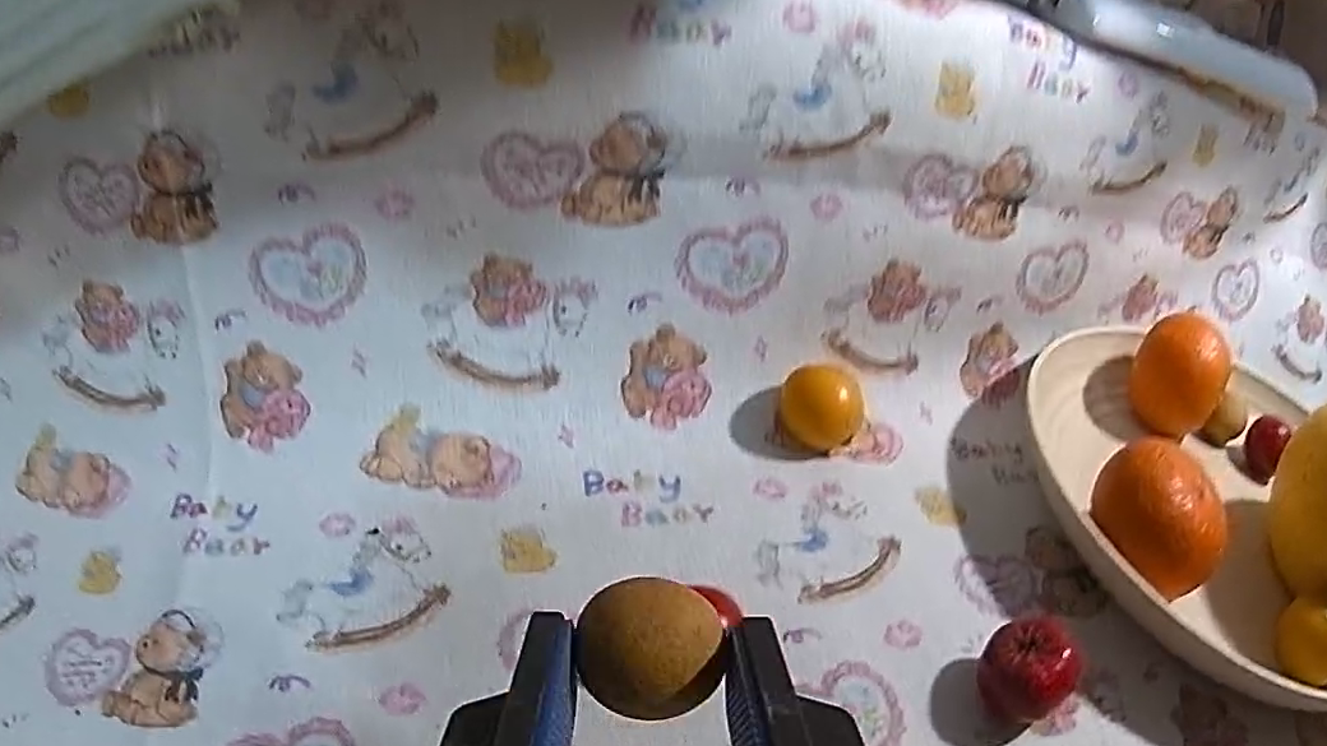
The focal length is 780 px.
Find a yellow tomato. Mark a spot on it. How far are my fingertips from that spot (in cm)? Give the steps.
Where the fingertips would meet: pixel (640, 638), depth ≈ 13.1 cm
Yellow tomato: pixel (819, 398), depth ≈ 24.7 cm
Ahead = object depth − fingertip depth = 24.7 − 13.1 = 11.6 cm
Right of the fingertips ≈ 5.7 cm
Down from the fingertips ≈ -4.6 cm
Distance = √(ahead² + right² + down²) = √(11.6² + 5.7² + (-4.6)²) = 13.7 cm
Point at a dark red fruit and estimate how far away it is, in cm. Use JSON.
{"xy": [1031, 663], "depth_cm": 17.1}
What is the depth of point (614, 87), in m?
0.20
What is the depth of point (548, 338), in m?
0.25
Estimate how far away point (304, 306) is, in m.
0.22
